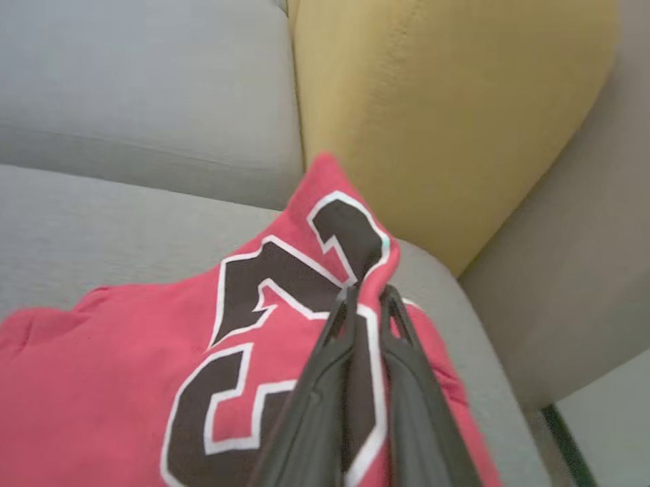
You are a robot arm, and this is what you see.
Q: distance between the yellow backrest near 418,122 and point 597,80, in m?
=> Around 0.214 m, point to point.
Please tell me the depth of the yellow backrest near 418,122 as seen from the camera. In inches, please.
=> Its depth is about 14.8 in.
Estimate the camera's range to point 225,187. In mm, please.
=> It's about 462 mm away.
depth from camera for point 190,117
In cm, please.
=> 48.4 cm from the camera.
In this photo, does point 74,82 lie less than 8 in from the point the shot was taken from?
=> No
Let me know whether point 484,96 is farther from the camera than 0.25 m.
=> Yes
